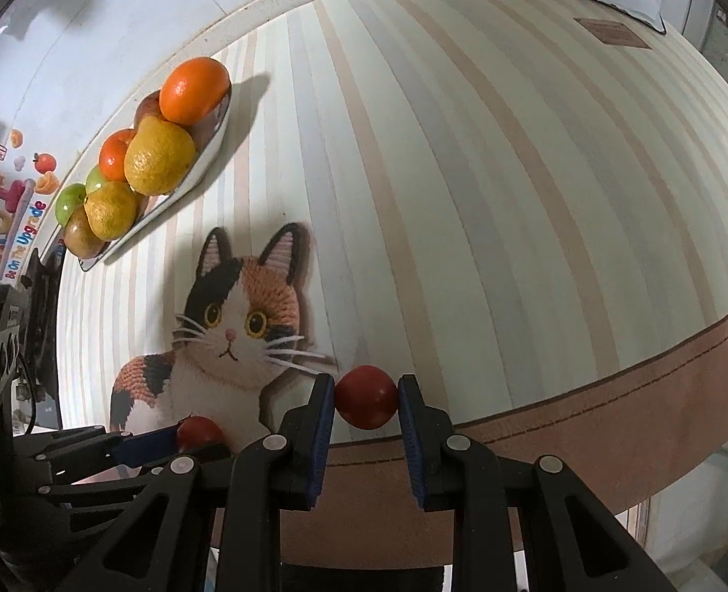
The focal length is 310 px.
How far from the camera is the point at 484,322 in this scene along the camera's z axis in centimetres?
13.3

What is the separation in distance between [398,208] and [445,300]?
0.181 ft

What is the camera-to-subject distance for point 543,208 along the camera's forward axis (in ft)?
0.44

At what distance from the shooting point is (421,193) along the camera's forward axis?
6.15 inches

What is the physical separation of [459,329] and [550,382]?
0.165ft

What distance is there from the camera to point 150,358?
0.666 feet

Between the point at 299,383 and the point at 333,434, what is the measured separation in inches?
1.27

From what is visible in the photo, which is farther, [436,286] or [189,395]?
[189,395]

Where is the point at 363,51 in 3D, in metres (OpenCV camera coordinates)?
(0.000, -0.203, 0.199)

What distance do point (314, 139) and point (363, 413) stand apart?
17.2 cm

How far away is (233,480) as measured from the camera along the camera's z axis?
0.06 metres

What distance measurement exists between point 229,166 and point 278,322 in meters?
0.14

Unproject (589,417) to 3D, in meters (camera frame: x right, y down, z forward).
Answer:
(0.105, 0.055, 0.107)

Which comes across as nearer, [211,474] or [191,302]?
[211,474]

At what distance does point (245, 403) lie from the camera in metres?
0.16

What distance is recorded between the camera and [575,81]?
13.7 cm

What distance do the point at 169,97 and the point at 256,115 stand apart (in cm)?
7.9

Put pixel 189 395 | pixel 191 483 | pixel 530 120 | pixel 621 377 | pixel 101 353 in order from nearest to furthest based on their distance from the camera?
pixel 191 483 < pixel 621 377 < pixel 530 120 < pixel 189 395 < pixel 101 353

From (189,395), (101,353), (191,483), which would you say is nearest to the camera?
(191,483)

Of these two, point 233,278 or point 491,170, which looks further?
point 233,278

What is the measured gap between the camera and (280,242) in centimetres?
17.9

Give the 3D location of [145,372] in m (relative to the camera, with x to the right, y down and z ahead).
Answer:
(-0.180, 0.062, 0.203)

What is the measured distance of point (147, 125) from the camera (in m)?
0.17
